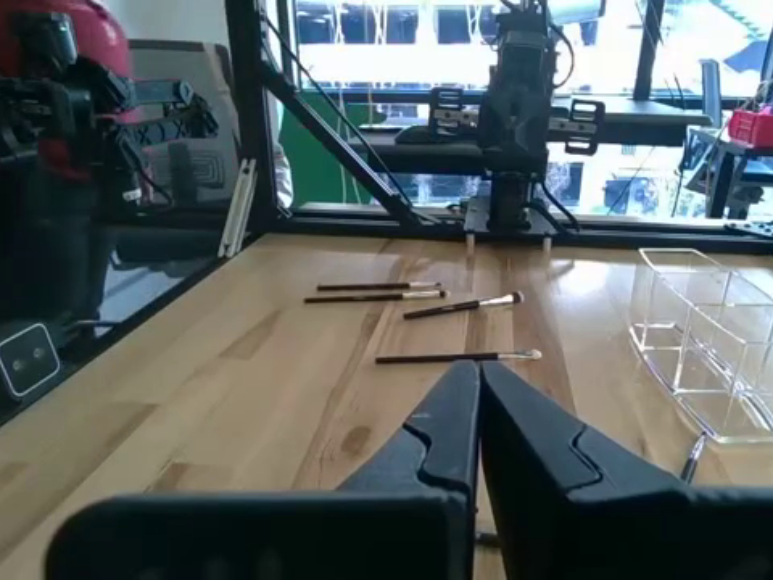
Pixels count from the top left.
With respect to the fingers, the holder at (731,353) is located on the right.
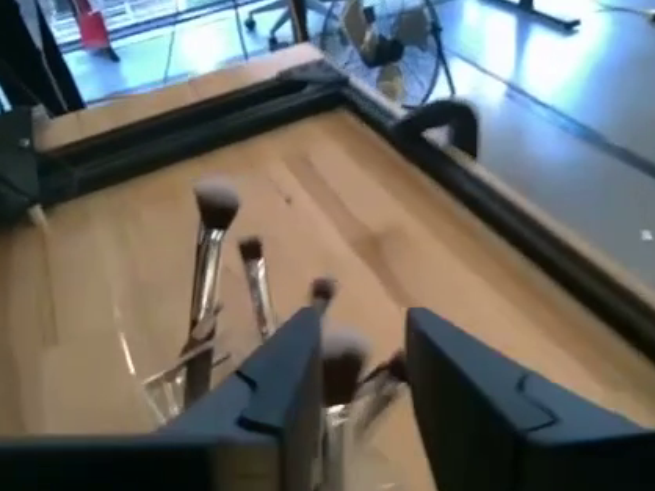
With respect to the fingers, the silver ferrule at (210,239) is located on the left.
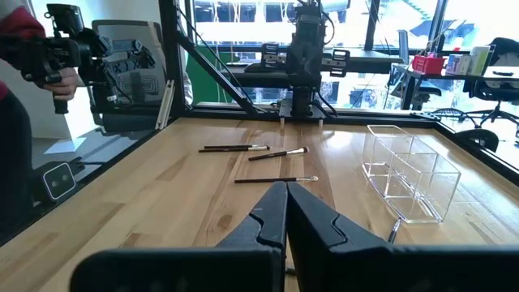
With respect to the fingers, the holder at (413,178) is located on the right.
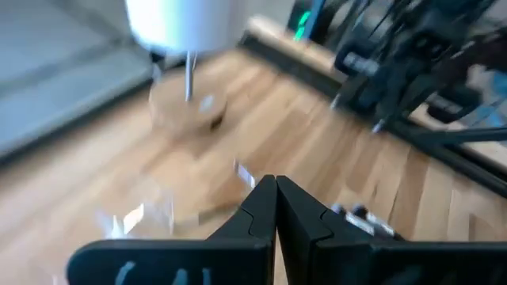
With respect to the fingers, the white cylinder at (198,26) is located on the left.
